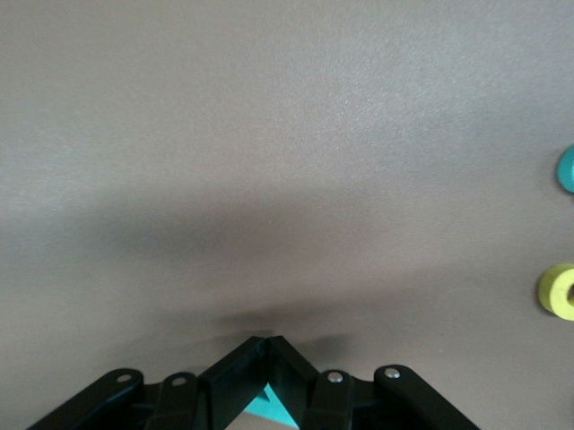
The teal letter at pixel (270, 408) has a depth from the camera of 15.4 cm.
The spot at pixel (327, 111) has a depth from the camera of 14.5 cm.
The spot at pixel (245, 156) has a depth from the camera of 14.8 cm.
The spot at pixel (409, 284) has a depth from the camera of 15.8 cm.
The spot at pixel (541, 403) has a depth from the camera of 16.9 cm.
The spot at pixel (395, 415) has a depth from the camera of 9.7 cm.
